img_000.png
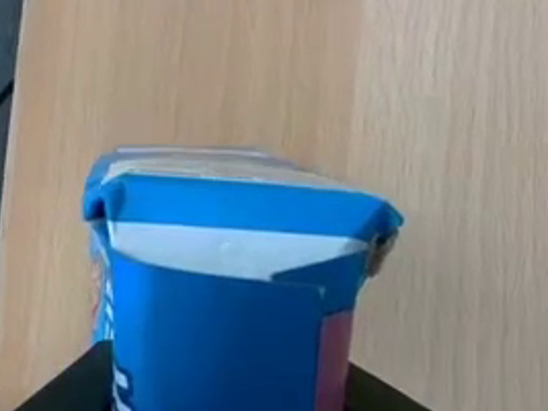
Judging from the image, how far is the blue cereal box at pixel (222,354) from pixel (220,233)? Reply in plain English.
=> The actual distance between the blue cereal box at pixel (222,354) and pixel (220,233) is close to 0.5 inches.
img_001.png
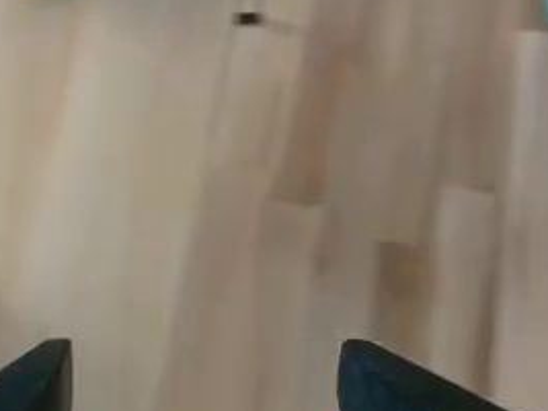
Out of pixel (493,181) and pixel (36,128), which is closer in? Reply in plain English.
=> Comparing pixel (493,181) with pixel (36,128), the nearer to the camera is pixel (36,128).
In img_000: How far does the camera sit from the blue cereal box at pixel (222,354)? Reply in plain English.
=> The camera depth at the blue cereal box at pixel (222,354) is 2.7 inches.
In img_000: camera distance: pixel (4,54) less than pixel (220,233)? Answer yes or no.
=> no
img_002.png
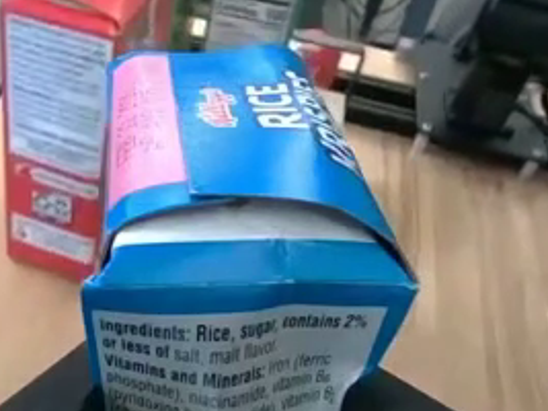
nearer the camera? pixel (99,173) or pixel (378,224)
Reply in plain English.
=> Comparing pixel (99,173) and pixel (378,224), the smaller distance from the camera belongs to pixel (378,224).
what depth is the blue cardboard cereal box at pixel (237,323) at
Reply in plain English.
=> In camera coordinates, the blue cardboard cereal box at pixel (237,323) has a depth of 3.0 inches.
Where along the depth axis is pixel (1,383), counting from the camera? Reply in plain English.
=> Pixel (1,383) is at a depth of 9.0 inches.
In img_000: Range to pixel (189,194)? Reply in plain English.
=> The estimated depth of pixel (189,194) from the camera is 2.8 inches.
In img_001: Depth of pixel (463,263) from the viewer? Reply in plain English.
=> Pixel (463,263) appears at a camera distance of 20.1 inches.
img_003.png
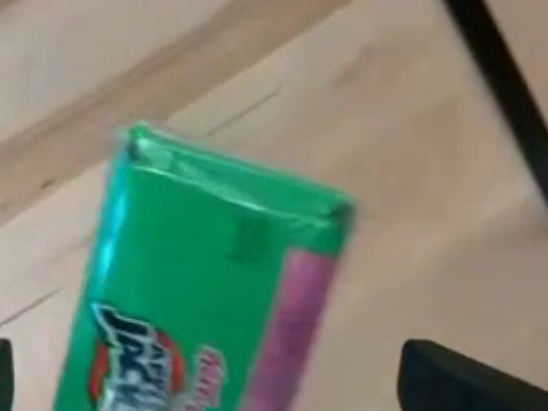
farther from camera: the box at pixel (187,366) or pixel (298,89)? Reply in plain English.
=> Looking at the box at pixel (187,366) and pixel (298,89), the one further back is pixel (298,89).
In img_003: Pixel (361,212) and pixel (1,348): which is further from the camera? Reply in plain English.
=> Of the two, pixel (361,212) and pixel (1,348), the farther is pixel (361,212).
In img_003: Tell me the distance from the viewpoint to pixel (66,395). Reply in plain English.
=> Pixel (66,395) has a depth from the camera of 3.9 inches.
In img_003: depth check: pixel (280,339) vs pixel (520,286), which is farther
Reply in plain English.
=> Given pixel (280,339) and pixel (520,286), the farther one from the lens is pixel (520,286).
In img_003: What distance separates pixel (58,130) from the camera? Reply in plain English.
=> In camera coordinates, pixel (58,130) has a depth of 8.4 inches.
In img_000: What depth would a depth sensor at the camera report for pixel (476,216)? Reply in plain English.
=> The photo places pixel (476,216) at a depth of 8.0 inches.
